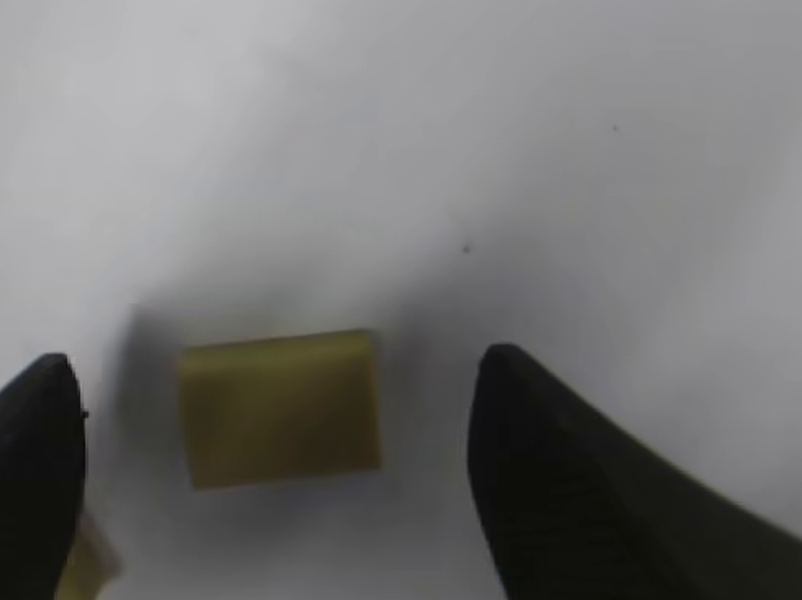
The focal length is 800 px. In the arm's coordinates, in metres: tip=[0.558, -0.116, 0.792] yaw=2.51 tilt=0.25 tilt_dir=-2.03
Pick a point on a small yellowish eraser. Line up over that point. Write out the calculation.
Small yellowish eraser: at (277, 407)
Spot straight below the gripper: (281, 406)
Error right in the image: about -0.001 m
Error up in the image: about -0.001 m
Image right, in the arm's axes = (cos(yaw), sin(yaw)) = (cos(2.51), sin(2.51)) = (-0.807, 0.590)
Image up, in the arm's axes = (-sin(yaw), cos(yaw)) = (-0.590, -0.807)
Move = error right * image right + error up * image up = -0.001 * (-0.807, 0.590) + (-0.001) * (-0.590, -0.807) = (0.001, 0.000) m
Target = tip + move = (0.558, -0.116) + (0.001, 0.000) = (0.559, -0.116) m
Distance to move = sqrt(0.001^2 + 0.000^2) = 0.001 m
Lined up before moving (within 0.02 m)? 0.001 < 0.02, so yes
